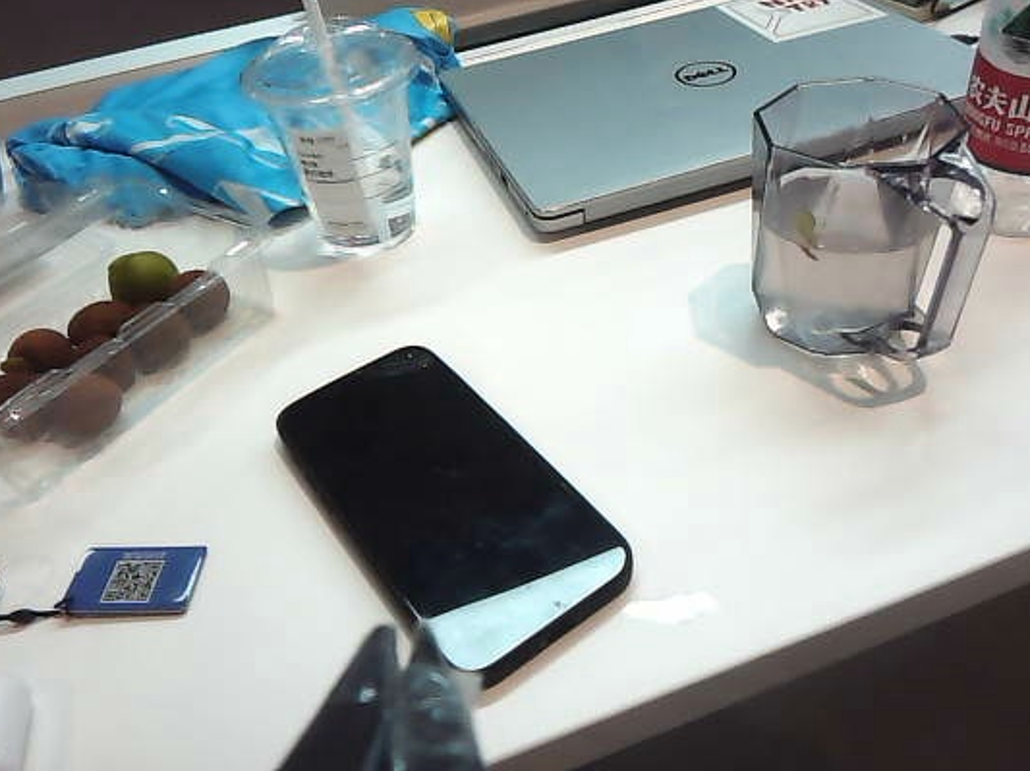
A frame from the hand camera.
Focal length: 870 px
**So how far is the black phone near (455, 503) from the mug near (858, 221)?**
Just about 19 centimetres.

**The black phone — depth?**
Around 34 centimetres.

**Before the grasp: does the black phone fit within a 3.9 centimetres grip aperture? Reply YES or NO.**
NO

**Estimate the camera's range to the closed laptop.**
Somewhere near 59 centimetres.

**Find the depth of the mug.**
It's about 34 centimetres away.

